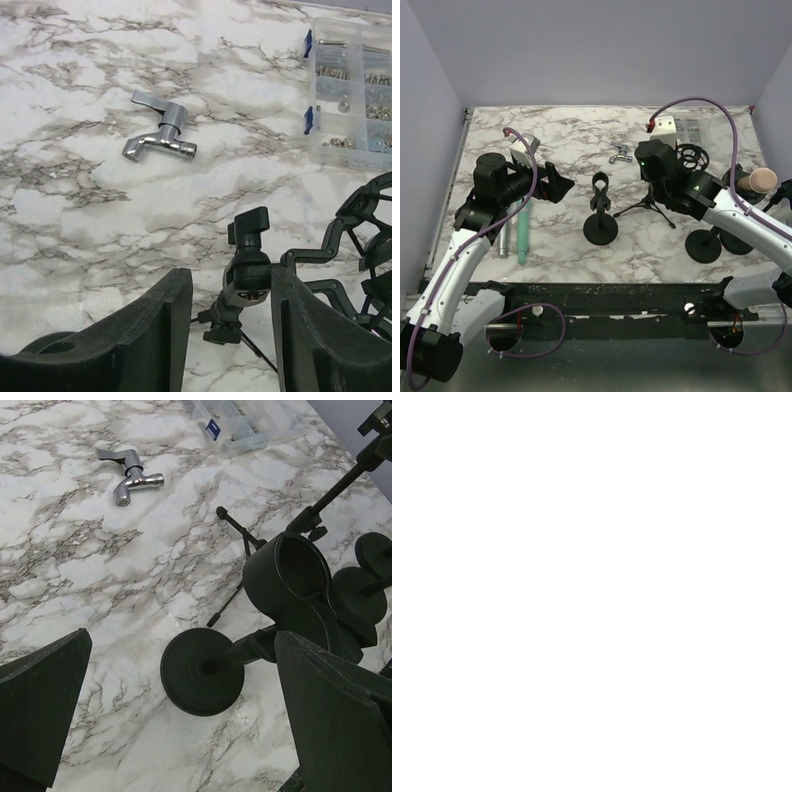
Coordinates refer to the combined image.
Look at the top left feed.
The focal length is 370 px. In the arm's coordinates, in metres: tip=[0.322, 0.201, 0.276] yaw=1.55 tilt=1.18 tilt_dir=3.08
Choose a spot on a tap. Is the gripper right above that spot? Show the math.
Tap: at (159, 133)
Spot straight below the gripper: (212, 321)
Error right in the image ≈ -0.067 m
Error up in the image ≈ 0.214 m
Image right, in the arm's axes = (cos(yaw), sin(yaw)) = (cos(1.55), sin(1.55)) = (0.021, 1.000)
Image up, in the arm's axes = (-sin(yaw), cos(yaw)) = (-1.000, 0.021)
Move = error right * image right + error up * image up = -0.067 * (0.021, 1.000) + 0.214 * (-1.000, 0.021) = (-0.215, -0.063) m
New position = tip + move = (0.322, 0.201) + (-0.215, -0.063) = (0.107, 0.138) m
Distance to move = sqrt((-0.215)^2 + (-0.063)^2) = 0.224 m
Lined up (within 0.02 m)? 0.224 >= 0.02, so no
